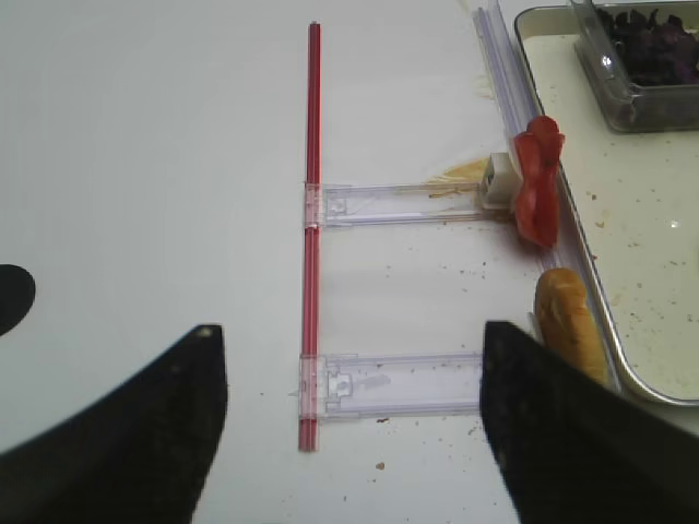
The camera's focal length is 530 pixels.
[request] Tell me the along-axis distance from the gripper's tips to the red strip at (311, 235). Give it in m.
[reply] 0.257
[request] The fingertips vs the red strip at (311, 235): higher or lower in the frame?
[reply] lower
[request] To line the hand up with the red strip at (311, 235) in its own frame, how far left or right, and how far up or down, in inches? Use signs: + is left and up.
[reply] +1.0, -2.7
